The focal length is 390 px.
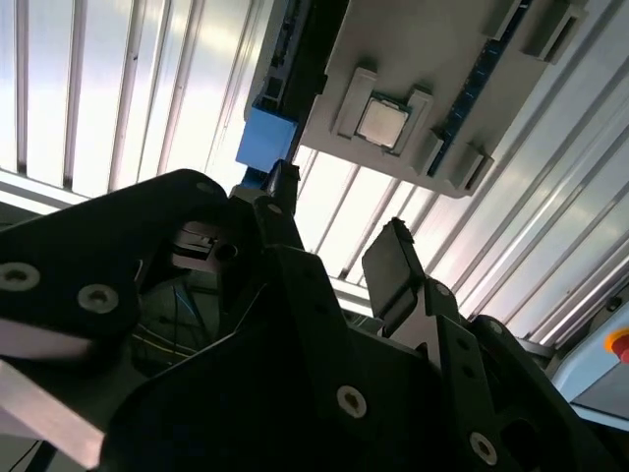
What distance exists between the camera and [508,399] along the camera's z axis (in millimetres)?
103

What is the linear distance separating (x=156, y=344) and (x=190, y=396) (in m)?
1.741

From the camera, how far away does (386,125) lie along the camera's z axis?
12.14 inches

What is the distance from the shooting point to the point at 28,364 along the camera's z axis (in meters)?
0.062

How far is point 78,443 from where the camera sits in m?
0.062

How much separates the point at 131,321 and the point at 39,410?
1.9cm

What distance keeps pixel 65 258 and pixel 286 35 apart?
0.122 meters

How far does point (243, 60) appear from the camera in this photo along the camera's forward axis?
0.986ft

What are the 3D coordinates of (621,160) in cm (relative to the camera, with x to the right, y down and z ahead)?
(27.2, -6.4, 34.0)

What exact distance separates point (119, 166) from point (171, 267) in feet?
0.971

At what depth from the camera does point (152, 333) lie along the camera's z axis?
1.596m

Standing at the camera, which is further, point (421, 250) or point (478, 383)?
point (421, 250)

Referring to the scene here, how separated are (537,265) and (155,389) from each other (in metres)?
0.428

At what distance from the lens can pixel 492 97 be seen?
30.5 cm

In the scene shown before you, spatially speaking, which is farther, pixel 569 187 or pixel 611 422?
pixel 611 422

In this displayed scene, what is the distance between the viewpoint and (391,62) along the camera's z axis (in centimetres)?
29.2

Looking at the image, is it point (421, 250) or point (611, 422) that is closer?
point (421, 250)

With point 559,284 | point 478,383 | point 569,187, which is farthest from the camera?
point 559,284

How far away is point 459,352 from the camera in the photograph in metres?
0.092

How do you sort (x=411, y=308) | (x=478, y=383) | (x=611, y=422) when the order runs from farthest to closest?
(x=611, y=422)
(x=411, y=308)
(x=478, y=383)

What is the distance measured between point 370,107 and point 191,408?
282 mm

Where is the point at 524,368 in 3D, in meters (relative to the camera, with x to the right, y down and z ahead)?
(0.058, 0.037, 0.105)

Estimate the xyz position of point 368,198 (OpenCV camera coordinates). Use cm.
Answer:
(5.1, -3.2, 36.3)
